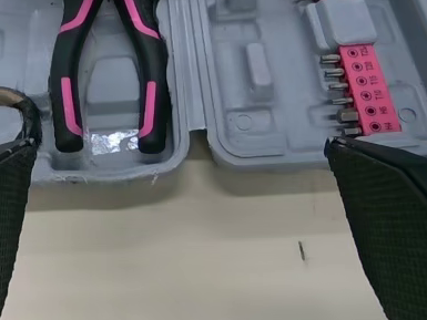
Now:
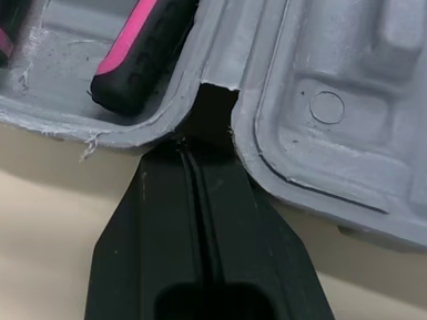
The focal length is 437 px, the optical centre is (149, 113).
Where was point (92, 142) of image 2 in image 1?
moved
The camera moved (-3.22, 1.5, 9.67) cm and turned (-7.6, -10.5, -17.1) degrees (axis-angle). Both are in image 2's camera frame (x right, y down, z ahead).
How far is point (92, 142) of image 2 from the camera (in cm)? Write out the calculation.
Match in image 1: it moved, so can't triangulate
Estimated depth ~ 8.7 cm
